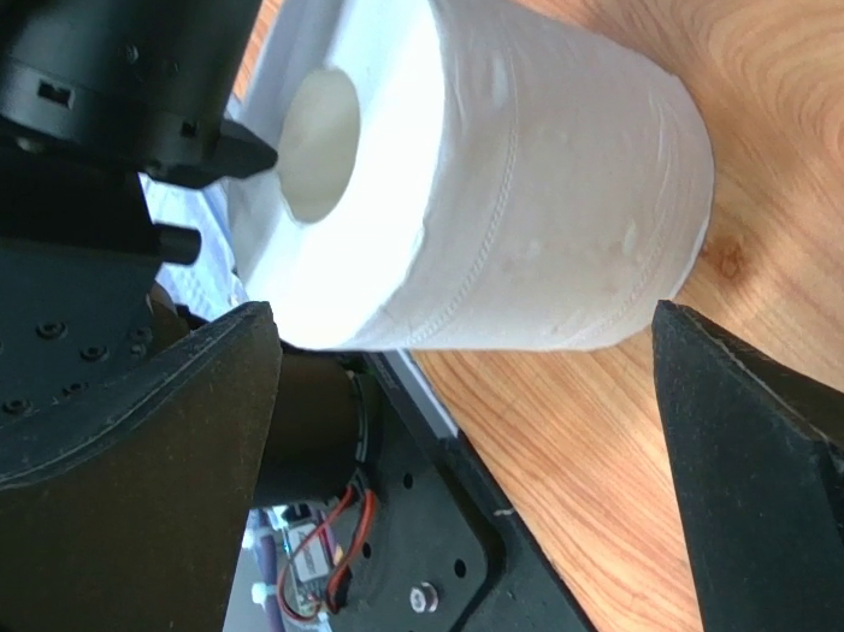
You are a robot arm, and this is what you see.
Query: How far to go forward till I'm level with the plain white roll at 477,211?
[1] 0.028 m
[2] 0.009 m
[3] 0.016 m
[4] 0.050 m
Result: 1
